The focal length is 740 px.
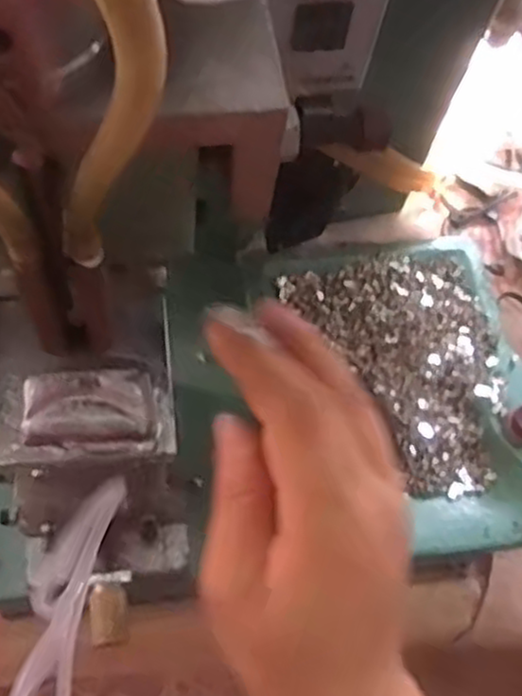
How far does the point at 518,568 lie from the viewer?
499 millimetres

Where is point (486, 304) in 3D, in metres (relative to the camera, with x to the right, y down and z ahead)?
(0.146, -0.029, 0.497)

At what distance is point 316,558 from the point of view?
0.252 metres

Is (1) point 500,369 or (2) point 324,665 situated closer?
(2) point 324,665

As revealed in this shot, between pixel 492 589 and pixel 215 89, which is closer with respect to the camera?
pixel 215 89

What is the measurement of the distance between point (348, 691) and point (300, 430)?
0.094m

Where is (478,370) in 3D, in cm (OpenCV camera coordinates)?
(13.3, 1.3, 47.0)

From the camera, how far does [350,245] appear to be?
1.630 feet

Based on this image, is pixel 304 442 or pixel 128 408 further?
pixel 128 408

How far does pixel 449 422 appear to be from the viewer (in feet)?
1.501

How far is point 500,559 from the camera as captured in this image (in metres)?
0.496

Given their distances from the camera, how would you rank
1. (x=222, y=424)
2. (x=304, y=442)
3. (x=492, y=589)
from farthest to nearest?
1. (x=492, y=589)
2. (x=222, y=424)
3. (x=304, y=442)

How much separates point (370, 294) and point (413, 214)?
0.069 meters

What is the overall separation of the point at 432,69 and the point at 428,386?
0.186 metres

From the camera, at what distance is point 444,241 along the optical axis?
0.518 metres

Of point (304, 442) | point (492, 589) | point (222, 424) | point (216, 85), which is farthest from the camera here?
point (492, 589)

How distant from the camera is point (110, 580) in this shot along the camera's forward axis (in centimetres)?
37.7

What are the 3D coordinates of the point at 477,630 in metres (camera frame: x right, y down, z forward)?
(0.138, 0.181, 0.497)

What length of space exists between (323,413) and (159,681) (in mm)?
356

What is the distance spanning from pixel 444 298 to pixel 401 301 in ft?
0.096

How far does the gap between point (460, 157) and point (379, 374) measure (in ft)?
1.012

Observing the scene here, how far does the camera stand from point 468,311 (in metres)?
0.486

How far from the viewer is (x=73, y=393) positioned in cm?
29.9
